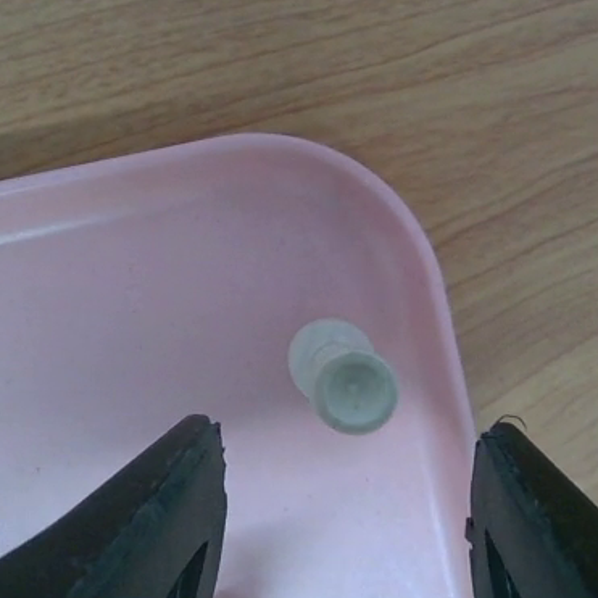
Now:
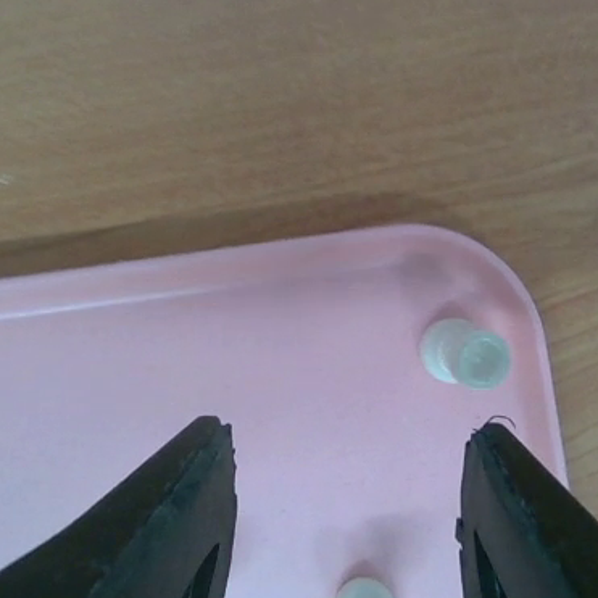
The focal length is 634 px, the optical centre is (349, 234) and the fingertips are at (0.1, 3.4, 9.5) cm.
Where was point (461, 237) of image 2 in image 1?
[328, 151]
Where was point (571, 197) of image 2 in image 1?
[472, 87]
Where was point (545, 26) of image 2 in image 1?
out of view
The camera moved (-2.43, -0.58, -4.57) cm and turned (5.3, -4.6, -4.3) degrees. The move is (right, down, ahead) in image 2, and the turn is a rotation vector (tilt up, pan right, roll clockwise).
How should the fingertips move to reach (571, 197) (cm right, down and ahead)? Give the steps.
Same point in image 1: (472, 87)
Lens distortion: small
With the camera's turn undone = (472, 87) rotated by (-5.3, 4.6, 4.3) degrees = (532, 157)
Parallax in y = 157 - 197 = -40 px
Pixels from centre = 157 - 234 = -77 px
Depth = (focal length * move down - pixels from centre * move ahead) / parallax = (634 * (-0.58) - (-77) * (-4.57)) / (-40) = (-367.72 - 351.89) / (-40) = -719.61 / (-40) = 18.0 cm
Right of the camera = (x - centre x) * depth / focal length = (571 - 349) * 18.0 / 634 = 6.3 cm
Down from the camera = (y - centre y) * depth / focal length = (197 - 234) * 18.0 / 634 = -1.1 cm
From the fingertips = (right, down, depth) - fingertips = (6.3, -1.1, 18.0) - (0.1, 3.4, 9.5) = (6.2, -4.5, 8.5) cm
Between the fingers? no
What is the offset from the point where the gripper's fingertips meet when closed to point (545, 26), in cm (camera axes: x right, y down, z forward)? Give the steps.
Same point in image 1: out of view, so can't triangulate
Estimated depth: about 18.4 cm
Right of the camera = (x - centre x) * depth / focal length = (545 - 349) * 18.4 / 634 = 5.7 cm
Down from the camera = (y - centre y) * depth / focal length = (26 - 234) * 18.4 / 634 = -6.0 cm
From the fingertips = (right, down, depth) - fingertips = (5.7, -6.0, 18.4) - (0.1, 3.4, 9.5) = (5.6, -9.4, 8.9) cm
Between the fingers? no
